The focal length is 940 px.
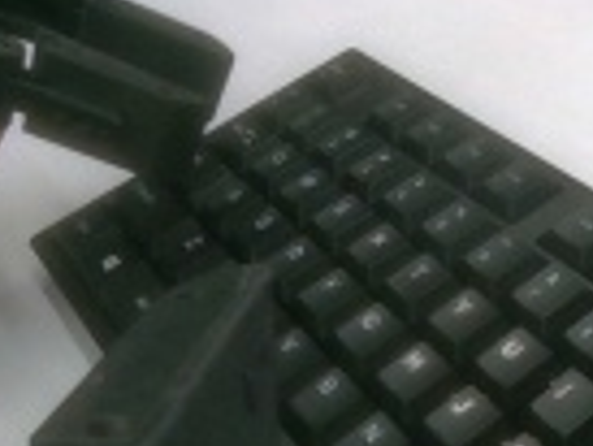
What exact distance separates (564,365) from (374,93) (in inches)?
5.29

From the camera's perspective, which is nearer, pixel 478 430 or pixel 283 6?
pixel 478 430

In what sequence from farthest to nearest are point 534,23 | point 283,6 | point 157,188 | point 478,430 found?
point 283,6
point 534,23
point 157,188
point 478,430

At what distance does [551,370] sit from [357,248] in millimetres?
68

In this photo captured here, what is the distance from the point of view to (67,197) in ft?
1.162

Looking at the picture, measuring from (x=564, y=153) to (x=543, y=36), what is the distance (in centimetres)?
7.4

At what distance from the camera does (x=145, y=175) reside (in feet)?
0.805

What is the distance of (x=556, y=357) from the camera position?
0.208m

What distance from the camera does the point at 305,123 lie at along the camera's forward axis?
0.310 m

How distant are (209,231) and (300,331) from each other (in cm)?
5.9

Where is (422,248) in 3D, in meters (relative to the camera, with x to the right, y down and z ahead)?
(0.034, 0.007, 0.254)

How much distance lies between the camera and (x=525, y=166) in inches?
10.15

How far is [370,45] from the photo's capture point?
0.378 m

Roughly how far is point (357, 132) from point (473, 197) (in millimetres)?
51

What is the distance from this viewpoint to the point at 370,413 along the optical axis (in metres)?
0.215

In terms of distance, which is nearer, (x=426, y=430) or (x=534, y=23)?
(x=426, y=430)

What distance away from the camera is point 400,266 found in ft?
0.817

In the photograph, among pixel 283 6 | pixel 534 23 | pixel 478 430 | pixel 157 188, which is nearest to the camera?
pixel 478 430

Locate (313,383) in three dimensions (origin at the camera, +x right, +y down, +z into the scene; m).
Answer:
(0.005, 0.038, 0.226)

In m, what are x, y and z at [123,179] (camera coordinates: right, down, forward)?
(-0.059, -0.015, 0.352)

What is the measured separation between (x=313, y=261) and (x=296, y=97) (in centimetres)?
8.6

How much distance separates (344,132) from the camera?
300mm

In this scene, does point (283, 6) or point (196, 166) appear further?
point (283, 6)
